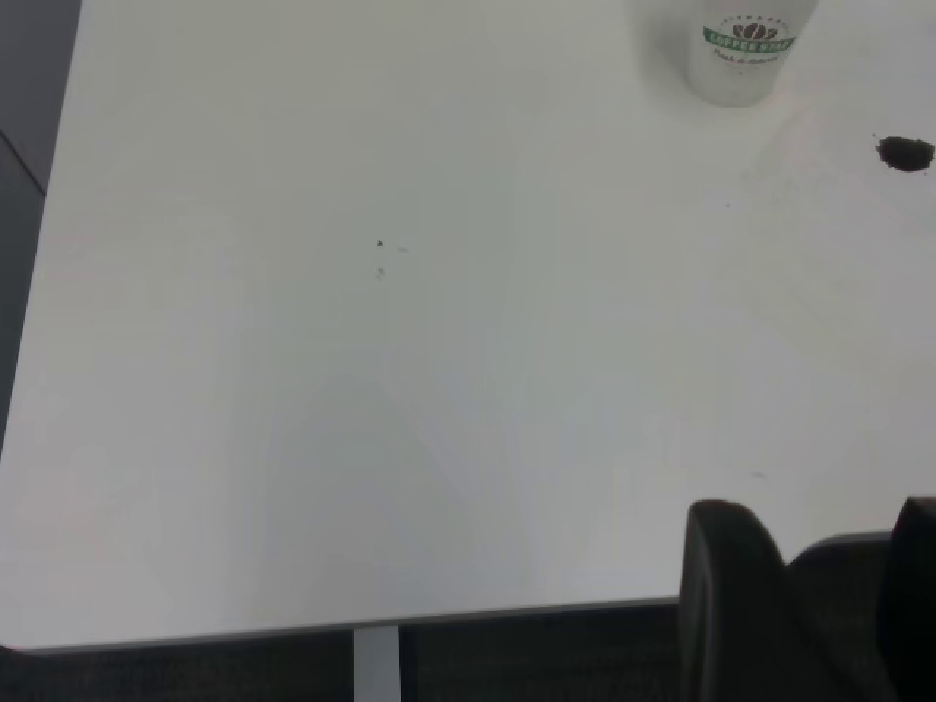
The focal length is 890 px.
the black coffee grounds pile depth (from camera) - 59.0 cm.
